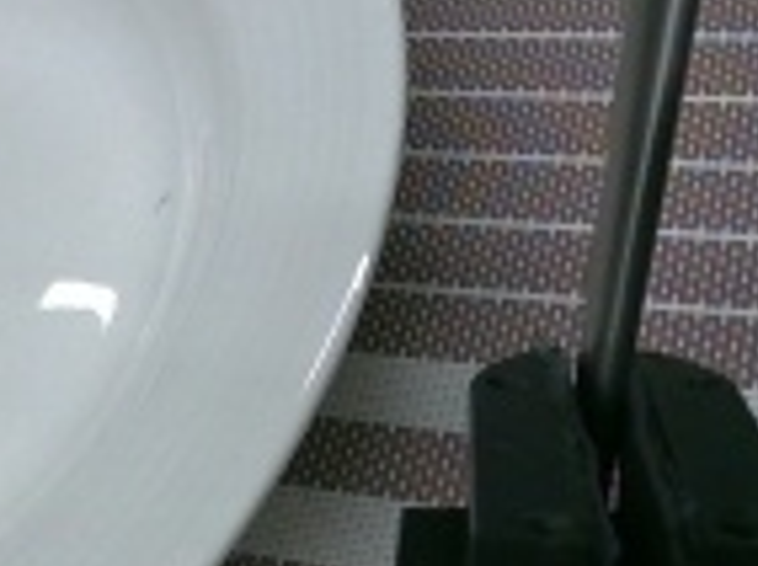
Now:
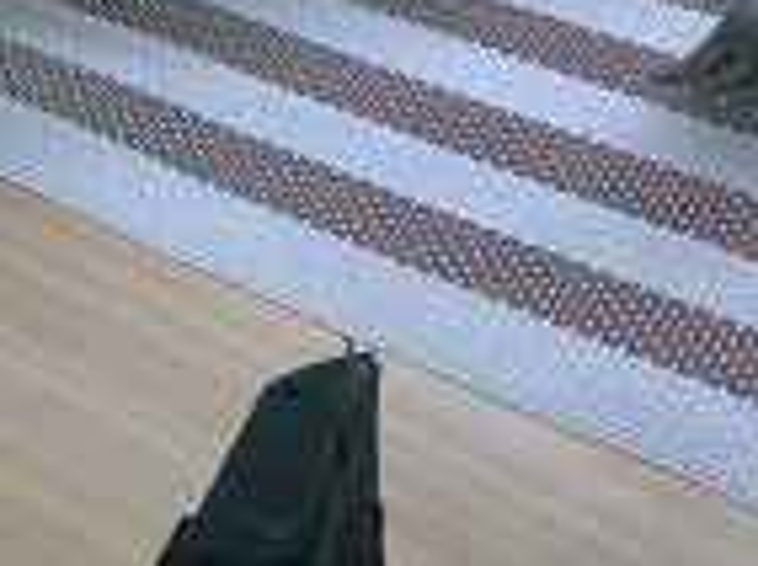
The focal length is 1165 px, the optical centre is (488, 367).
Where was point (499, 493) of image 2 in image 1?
out of view
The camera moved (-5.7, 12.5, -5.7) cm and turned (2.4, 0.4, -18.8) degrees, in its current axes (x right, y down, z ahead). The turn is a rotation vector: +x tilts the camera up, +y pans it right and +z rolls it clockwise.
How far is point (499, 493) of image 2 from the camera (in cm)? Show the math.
Same point in image 1: out of view, so can't triangulate
Depth by eye ≈ 15.5 cm
